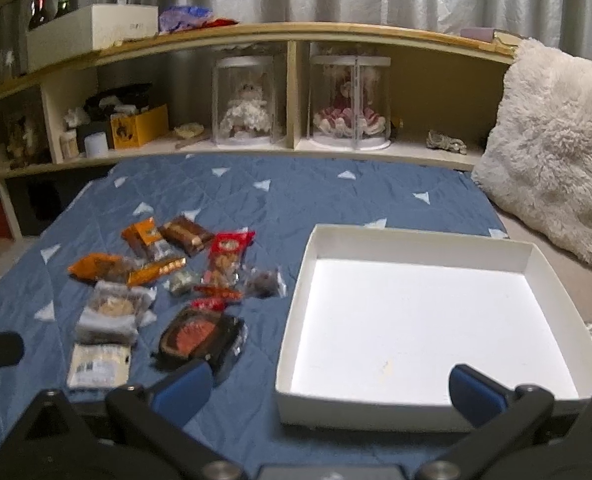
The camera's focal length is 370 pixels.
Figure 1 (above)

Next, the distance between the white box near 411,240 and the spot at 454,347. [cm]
Approx. 17.1 cm.
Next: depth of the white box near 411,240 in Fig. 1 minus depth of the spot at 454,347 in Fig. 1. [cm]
Approx. 12.5 cm.
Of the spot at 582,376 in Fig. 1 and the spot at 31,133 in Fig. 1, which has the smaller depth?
The spot at 582,376 in Fig. 1.
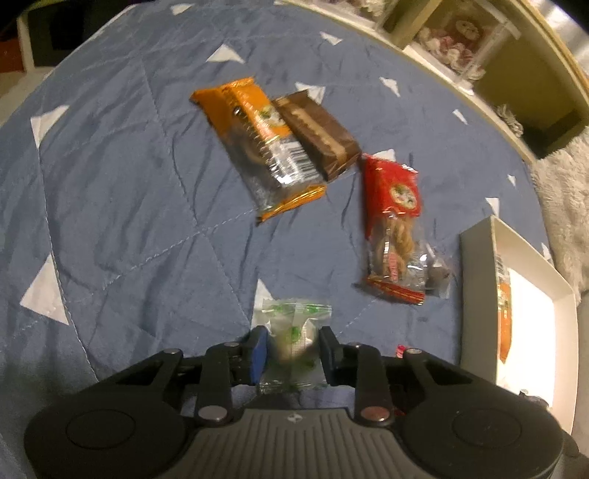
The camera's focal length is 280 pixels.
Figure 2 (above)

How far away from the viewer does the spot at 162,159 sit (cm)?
Approx. 16.8 cm.
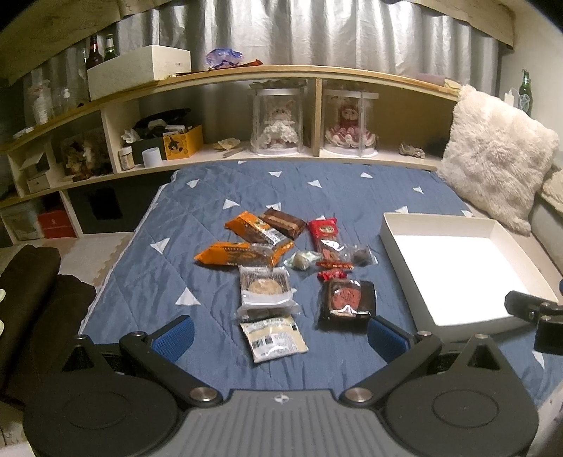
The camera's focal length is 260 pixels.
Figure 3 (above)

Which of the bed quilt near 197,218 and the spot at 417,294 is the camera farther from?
The bed quilt near 197,218.
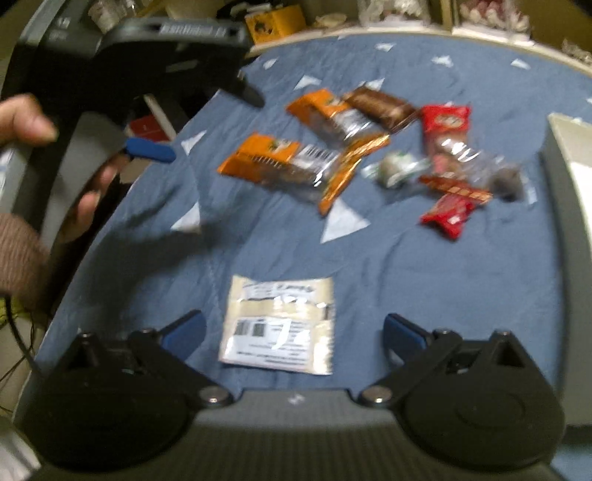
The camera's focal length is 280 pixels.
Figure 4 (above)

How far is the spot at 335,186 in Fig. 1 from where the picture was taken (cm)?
Approx. 68.6 cm.
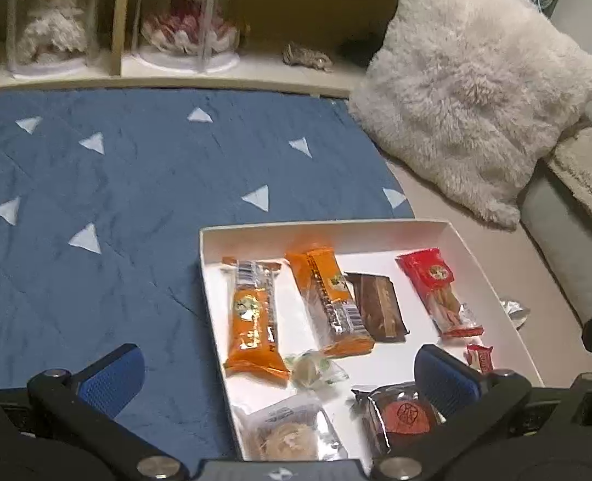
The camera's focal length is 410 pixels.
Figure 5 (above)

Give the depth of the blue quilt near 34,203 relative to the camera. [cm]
Approx. 39.5 cm.
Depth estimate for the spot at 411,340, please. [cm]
Approx. 43.3 cm.
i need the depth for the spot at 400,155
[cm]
Approx. 67.1 cm.
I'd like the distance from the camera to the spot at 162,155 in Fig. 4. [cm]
Approx. 22.8 cm.
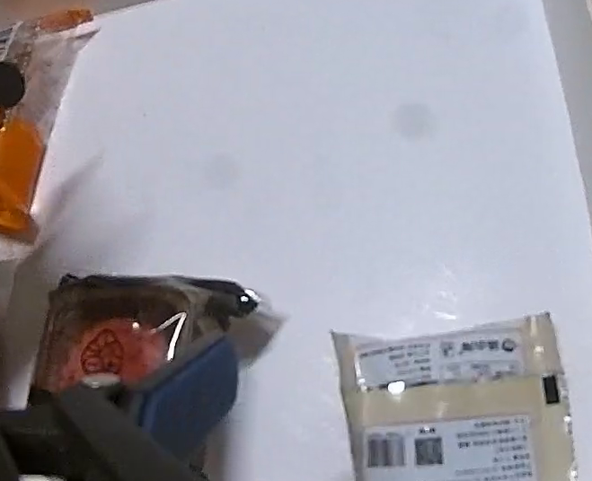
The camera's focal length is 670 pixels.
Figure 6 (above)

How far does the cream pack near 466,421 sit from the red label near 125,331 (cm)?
Approx. 11.6 cm.
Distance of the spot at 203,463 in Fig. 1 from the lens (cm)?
Approx. 5.5 cm.
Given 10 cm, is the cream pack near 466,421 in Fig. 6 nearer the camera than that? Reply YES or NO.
NO.
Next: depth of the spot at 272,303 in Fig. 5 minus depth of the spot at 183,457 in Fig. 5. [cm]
Approx. 9.3 cm.
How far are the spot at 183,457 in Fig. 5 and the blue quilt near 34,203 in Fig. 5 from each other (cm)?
Approx. 31.8 cm.
